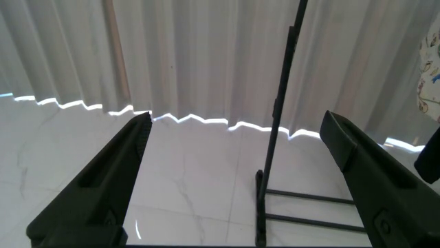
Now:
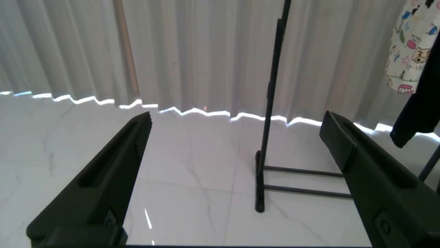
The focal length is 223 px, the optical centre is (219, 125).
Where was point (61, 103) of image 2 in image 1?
[45, 107]
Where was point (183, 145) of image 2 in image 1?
[176, 160]
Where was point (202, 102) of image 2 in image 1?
[199, 109]
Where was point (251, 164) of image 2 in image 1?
[251, 186]
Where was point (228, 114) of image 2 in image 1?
[227, 122]
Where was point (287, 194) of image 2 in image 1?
[291, 225]
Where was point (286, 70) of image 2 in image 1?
[291, 79]
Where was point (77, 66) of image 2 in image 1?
[63, 67]
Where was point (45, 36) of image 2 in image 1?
[27, 34]
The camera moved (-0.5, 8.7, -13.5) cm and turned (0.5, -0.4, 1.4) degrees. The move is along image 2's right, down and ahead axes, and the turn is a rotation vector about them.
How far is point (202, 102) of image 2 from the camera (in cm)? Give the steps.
In image 1: (199, 109)
Lens distortion: small
Corrected for the turn = (199, 109) rotated by (-0.5, 0.4, -1.4) degrees = (200, 111)
Disparity in y = 111 - 102 = 9 px, too small to triangulate
Depth by eye ≈ 170.6 cm
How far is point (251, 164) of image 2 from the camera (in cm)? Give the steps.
In image 1: (251, 186)
Lens distortion: small
Corrected for the turn = (251, 186) rotated by (-0.5, 0.4, -1.4) degrees = (254, 187)
Disparity in y = 187 - 164 = 23 px
Pixels from centre = 187 - 125 = 62 px
Depth = (focal length × move down - pixels from centre × move ahead) / disparity = (223 × 8.7 - 62 × (-13.5)) / 23 = (1940.1 - (-837)) / 23 = 2777.1 / 23 = 120.7 cm
